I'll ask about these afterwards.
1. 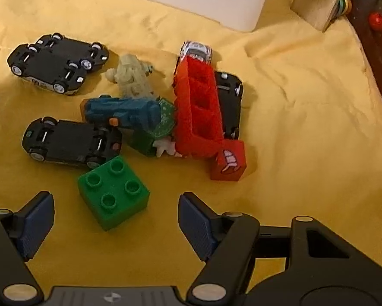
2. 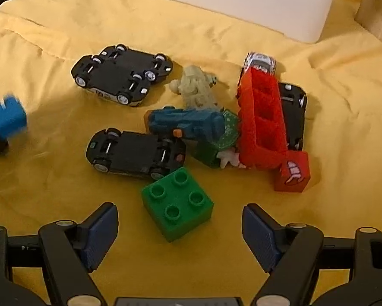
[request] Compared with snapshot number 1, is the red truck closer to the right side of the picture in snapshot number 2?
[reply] yes
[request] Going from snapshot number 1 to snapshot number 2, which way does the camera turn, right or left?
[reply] left
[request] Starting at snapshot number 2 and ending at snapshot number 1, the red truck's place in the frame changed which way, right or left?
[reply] left
